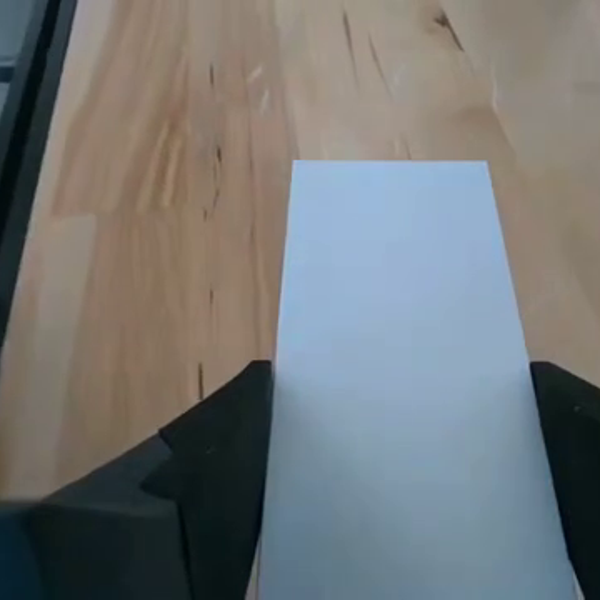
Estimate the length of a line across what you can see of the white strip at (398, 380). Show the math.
True size ~ 4.6 cm
Endpoints: (275, 380), (529, 380)
Size in the image = 529 - 275 = 254 px
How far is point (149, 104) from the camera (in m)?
0.22
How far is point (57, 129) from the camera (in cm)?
21.2
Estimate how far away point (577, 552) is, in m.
0.08
